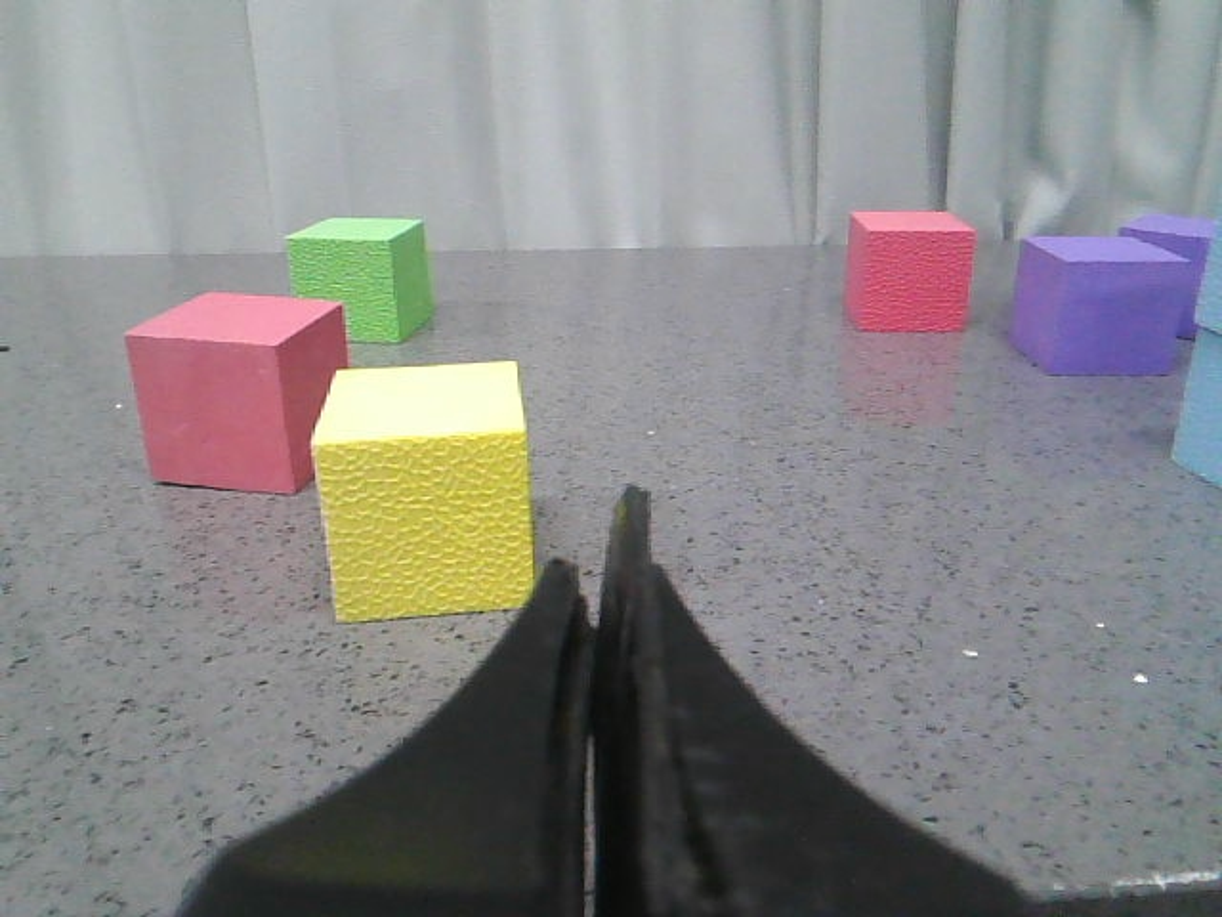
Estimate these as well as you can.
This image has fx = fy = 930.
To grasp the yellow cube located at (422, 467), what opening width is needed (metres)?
0.058 m
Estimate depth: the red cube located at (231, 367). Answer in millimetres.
344 mm
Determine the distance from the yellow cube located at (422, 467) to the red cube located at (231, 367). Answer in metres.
0.119 m
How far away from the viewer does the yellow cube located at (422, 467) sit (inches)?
10.5 in
